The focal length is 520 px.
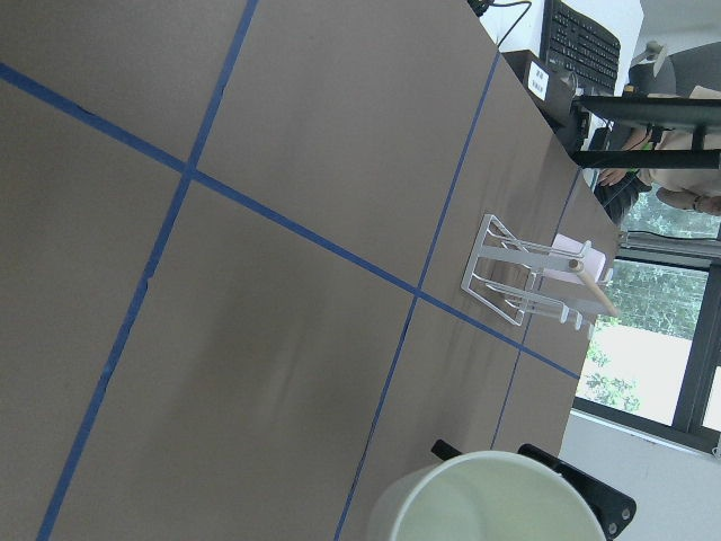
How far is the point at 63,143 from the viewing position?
394 millimetres

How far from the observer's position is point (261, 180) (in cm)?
53.1

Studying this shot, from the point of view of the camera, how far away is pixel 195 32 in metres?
0.45

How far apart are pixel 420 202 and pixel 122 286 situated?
41.9 centimetres

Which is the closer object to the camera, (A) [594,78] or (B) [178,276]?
(B) [178,276]

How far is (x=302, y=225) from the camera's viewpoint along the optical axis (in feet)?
1.91

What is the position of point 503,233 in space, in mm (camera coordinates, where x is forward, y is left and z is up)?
(920, -249, 70)

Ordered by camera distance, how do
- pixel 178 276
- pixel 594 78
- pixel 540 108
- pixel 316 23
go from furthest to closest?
pixel 594 78 > pixel 540 108 > pixel 316 23 > pixel 178 276

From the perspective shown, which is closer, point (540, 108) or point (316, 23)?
point (316, 23)

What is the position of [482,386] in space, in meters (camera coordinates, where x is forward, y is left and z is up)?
(0.959, -0.222, -0.206)

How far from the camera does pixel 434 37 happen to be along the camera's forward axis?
0.69 m

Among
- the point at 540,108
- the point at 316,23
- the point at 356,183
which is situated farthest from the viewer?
the point at 540,108

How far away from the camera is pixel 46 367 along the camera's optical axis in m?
0.41

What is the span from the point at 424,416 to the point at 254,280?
0.42 meters

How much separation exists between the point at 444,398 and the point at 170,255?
1.805ft

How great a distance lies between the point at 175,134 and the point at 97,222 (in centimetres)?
10.1

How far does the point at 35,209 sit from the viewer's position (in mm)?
387

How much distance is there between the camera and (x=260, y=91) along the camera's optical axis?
513mm

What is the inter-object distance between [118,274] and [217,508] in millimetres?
282

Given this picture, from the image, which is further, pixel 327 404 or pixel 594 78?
pixel 594 78

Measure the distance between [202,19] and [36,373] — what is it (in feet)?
1.06

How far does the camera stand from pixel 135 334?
1.508 feet

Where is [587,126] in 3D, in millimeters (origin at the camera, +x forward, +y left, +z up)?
(1248, -539, 350)
